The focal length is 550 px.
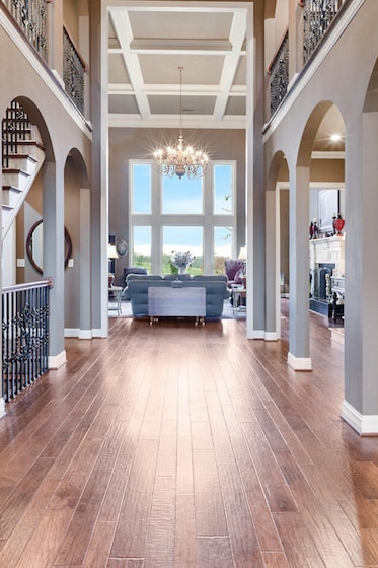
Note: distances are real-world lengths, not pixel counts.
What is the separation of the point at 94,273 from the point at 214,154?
7389 millimetres

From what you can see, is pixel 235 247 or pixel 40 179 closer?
pixel 40 179

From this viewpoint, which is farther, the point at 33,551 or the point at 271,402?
the point at 271,402

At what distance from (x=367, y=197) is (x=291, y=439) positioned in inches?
68.9

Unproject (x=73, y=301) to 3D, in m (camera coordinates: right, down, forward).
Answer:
(-1.83, 0.27, 8.77)

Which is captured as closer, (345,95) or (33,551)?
(33,551)

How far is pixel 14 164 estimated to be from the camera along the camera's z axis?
5.84 meters

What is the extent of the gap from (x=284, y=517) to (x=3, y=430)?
2239 mm

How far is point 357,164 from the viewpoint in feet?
12.9

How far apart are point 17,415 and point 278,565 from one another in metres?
2.74

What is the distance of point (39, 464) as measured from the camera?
11.1 feet

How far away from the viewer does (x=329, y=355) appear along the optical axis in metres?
7.14

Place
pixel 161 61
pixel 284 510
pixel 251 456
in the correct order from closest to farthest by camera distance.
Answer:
pixel 284 510
pixel 251 456
pixel 161 61

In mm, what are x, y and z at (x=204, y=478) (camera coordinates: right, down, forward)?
(85, 1086, 3147)

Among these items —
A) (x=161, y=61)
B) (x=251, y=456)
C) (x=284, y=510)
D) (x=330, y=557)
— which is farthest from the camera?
(x=161, y=61)

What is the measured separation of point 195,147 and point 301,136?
9270mm

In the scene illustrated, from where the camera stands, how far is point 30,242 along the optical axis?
9.49m

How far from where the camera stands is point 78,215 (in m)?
8.82

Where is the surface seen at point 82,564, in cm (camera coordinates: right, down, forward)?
(-43, 113, 228)

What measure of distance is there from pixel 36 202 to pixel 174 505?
7.37 m

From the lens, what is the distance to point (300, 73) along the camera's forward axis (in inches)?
220

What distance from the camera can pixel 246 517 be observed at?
8.81 feet

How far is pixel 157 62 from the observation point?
421 inches
